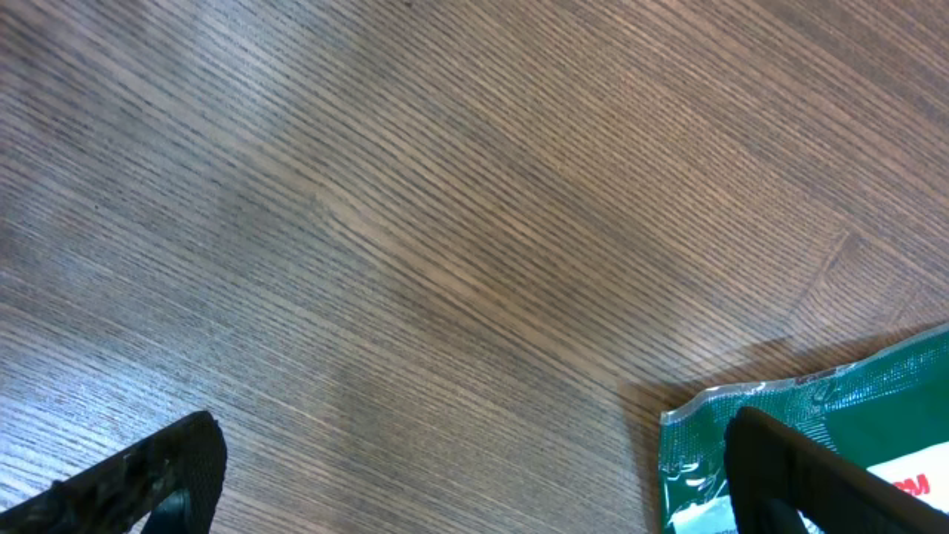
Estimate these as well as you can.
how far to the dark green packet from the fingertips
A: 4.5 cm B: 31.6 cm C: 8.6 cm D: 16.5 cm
D
